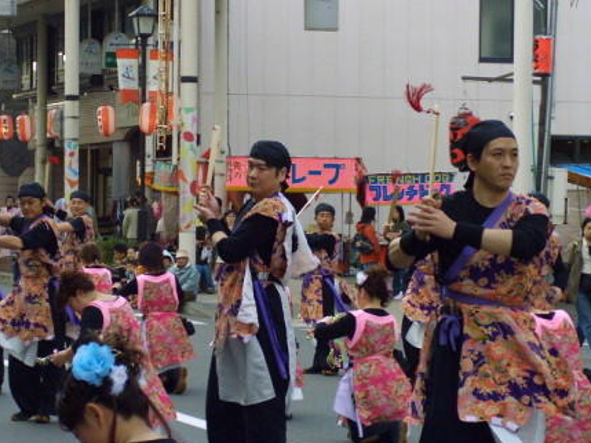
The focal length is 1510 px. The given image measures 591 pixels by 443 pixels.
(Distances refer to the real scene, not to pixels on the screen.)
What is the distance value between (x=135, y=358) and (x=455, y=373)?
2375mm

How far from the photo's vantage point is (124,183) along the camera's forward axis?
38.7 metres

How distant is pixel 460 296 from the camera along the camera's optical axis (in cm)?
631

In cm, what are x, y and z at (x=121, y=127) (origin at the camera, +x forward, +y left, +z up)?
(3805, 439, 239)

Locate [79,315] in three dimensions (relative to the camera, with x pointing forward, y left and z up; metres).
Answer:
(11.04, 1.59, -0.69)

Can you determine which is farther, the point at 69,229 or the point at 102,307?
the point at 69,229

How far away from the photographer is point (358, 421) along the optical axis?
10727 mm

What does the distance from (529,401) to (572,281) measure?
40.9 feet

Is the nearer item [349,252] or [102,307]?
[102,307]

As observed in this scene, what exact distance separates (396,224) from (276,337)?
1632 cm

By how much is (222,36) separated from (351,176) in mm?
6299

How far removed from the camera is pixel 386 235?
19.9m

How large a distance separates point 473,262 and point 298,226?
2.04 meters

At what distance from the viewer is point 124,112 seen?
1479 inches

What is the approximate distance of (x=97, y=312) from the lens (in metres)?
10.4

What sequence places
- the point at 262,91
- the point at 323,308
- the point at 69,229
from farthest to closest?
the point at 262,91, the point at 323,308, the point at 69,229

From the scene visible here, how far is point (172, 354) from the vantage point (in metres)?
13.5

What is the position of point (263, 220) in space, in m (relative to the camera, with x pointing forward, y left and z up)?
(7.95, 0.17, 0.00)

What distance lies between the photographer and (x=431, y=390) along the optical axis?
642 centimetres

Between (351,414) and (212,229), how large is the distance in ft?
10.7

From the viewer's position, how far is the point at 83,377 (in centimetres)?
399

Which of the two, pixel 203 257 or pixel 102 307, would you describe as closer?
pixel 102 307

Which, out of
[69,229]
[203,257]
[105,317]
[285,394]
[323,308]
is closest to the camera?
[285,394]
